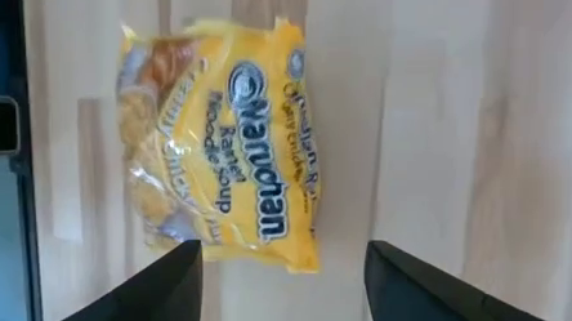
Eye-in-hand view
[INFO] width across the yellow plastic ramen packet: 4.0 in
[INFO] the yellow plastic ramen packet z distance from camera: 8.0 in
